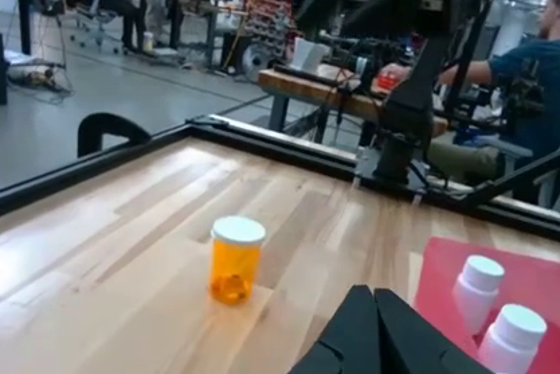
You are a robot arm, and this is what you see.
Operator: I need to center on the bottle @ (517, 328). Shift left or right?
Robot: right
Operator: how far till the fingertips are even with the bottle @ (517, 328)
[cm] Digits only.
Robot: 19.1
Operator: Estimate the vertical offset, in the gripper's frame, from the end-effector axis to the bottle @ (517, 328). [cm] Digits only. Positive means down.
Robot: 12.3
